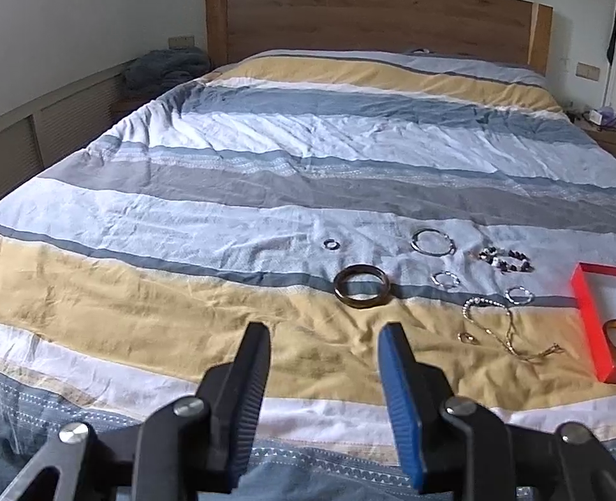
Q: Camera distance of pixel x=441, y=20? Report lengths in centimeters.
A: 166.1 cm.
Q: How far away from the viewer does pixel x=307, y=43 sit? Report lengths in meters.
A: 1.835 m.
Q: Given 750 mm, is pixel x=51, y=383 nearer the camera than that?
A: Yes.
